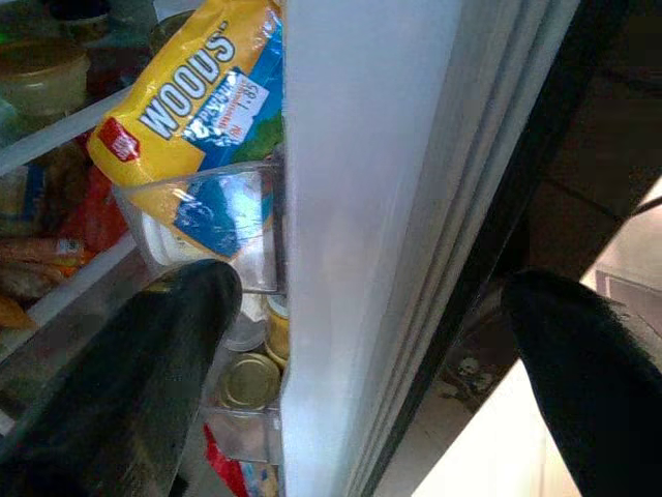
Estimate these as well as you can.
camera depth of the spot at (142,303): 2.8 inches
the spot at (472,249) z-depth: 4.0 inches
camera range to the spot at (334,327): 5.2 inches
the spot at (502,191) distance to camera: 3.5 inches
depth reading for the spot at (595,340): 2.8 inches
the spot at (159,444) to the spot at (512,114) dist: 3.3 inches
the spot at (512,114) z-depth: 3.1 inches
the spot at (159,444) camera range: 2.6 inches
